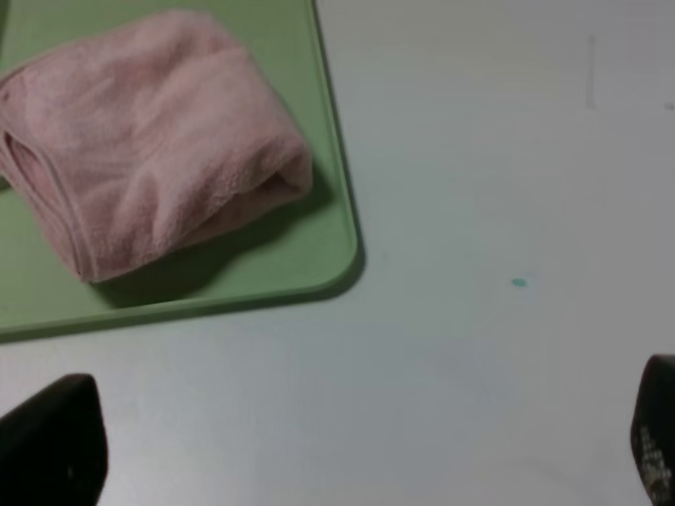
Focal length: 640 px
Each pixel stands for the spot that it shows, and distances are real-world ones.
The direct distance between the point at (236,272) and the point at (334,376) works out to 9 cm.
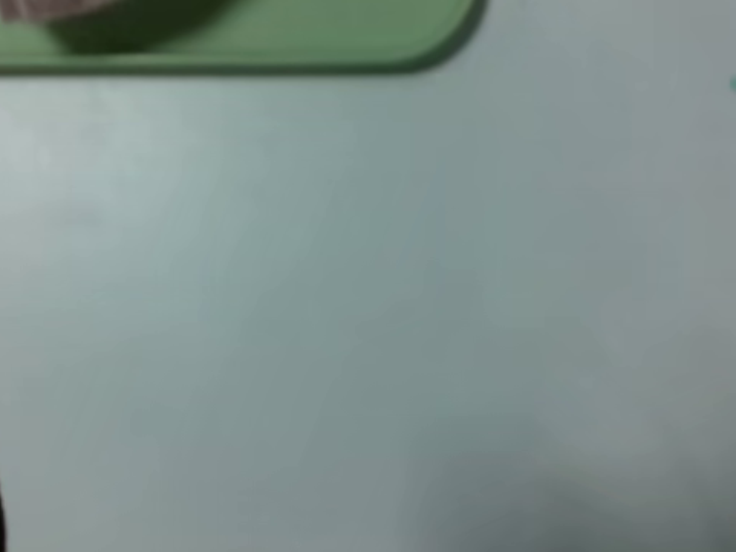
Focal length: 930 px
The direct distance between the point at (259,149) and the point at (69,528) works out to 16 cm.
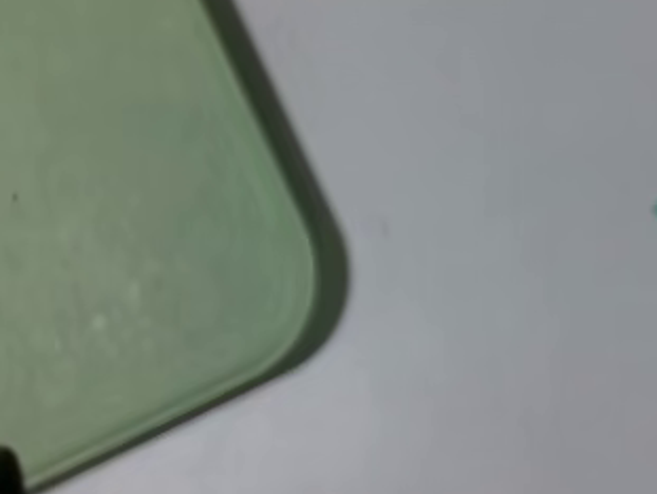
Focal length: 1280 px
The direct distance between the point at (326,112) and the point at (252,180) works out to 3 cm.
